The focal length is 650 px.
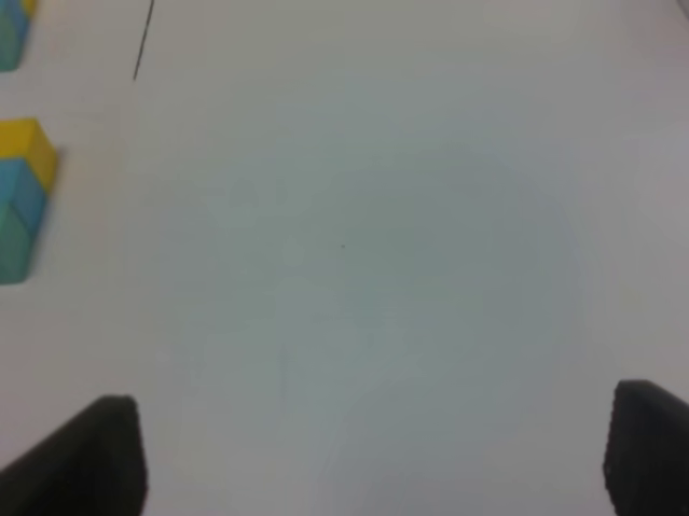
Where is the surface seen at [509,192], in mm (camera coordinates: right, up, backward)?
(118, 47, -470)

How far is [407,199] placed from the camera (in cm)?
46.9

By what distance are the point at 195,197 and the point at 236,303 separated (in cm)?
10.1

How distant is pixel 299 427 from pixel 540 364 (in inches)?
5.70

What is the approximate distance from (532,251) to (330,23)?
0.304 metres

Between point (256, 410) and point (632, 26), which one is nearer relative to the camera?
point (256, 410)

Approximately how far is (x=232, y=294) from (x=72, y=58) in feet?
1.003

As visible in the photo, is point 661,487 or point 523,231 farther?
point 523,231

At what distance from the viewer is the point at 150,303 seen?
421 mm

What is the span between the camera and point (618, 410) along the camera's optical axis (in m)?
0.114

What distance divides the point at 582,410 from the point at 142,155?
1.174ft

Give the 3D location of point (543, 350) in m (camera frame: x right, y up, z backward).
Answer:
(0.118, -0.055, -0.391)

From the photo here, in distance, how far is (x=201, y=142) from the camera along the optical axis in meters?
0.513

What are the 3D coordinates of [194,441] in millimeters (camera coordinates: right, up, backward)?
(-82, -101, -363)

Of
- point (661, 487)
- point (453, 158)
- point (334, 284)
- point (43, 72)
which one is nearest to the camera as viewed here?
point (661, 487)

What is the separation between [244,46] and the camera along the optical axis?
58.8 centimetres

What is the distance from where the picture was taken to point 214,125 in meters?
0.525

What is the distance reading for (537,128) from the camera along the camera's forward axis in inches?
20.12

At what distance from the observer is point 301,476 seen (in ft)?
1.146

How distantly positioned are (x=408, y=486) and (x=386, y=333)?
93 millimetres

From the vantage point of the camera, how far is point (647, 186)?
0.468 metres

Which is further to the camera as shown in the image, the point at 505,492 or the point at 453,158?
the point at 453,158

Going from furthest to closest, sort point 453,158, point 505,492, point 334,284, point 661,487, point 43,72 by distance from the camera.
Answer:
point 43,72
point 453,158
point 334,284
point 505,492
point 661,487
